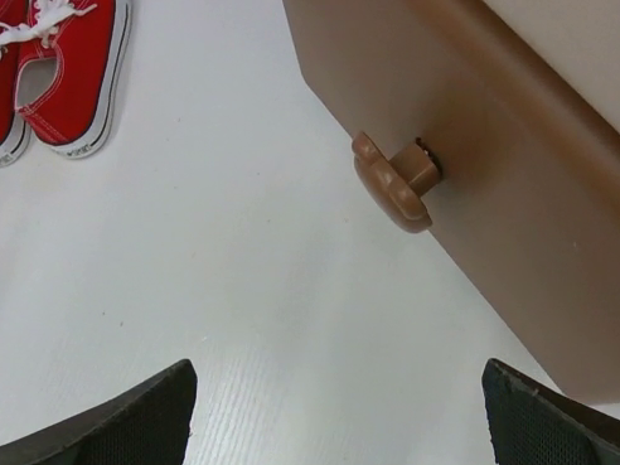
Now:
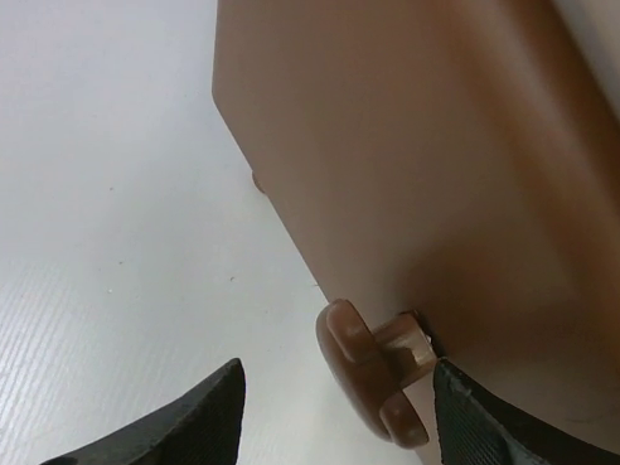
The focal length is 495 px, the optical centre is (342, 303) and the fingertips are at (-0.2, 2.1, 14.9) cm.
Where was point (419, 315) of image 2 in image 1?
[422, 142]
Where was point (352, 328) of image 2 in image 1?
[364, 146]
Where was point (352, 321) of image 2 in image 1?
[364, 142]
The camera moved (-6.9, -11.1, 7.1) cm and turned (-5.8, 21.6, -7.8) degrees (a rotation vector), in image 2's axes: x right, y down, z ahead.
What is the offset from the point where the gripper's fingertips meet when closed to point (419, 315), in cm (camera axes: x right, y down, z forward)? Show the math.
In image 1: (422, 142)
Lens distortion: small
Corrected for the turn = (422, 142) rotated by (5.8, -21.6, 7.8) degrees = (259, 84)
Disparity in y = 84 - 315 = -231 px
Pixels from centre = 84 - 303 = -219 px
Depth = (focal length × move down - pixels from centre × move ahead) / disparity = (495 × (-11.1) - (-219) × 7.1) / (-231) = (-5494.5 - (-1554.9)) / (-231) = -3939.6 / (-231) = 17.1 cm
Right of the camera = (x - centre x) × depth / focal length = (419 - 342) × 17.1 / 495 = 2.7 cm
Down from the camera = (y - centre y) × depth / focal length = (315 - 303) × 17.1 / 495 = 0.4 cm
From the fingertips = (right, down, depth) - fingertips = (2.7, 0.4, 17.1) - (-0.2, 2.1, 14.9) = (2.9, -1.7, 2.2) cm
Between the fingers? no
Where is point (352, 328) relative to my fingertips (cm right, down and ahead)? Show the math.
In image 1: (364, 146)
Lens distortion: small
Corrected for the turn = (364, 146) rotated by (5.8, -21.6, 7.8) degrees = (196, 71)
Disparity in y = 71 - 328 = -257 px
Pixels from centre = 71 - 303 = -232 px
Depth = (focal length × move down - pixels from centre × move ahead) / disparity = (495 × (-11.1) - (-232) × 7.1) / (-257) = (-5494.5 - (-1647.2)) / (-257) = -3847.3 / (-257) = 15.0 cm
Right of the camera = (x - centre x) × depth / focal length = (352 - 342) × 15.0 / 495 = 0.3 cm
Down from the camera = (y - centre y) × depth / focal length = (328 - 303) × 15.0 / 495 = 0.8 cm
From the fingertips = (right, down, depth) - fingertips = (0.3, 0.8, 15.0) - (-0.2, 2.1, 14.9) = (0.5, -1.3, 0.1) cm
Between the fingers? maybe
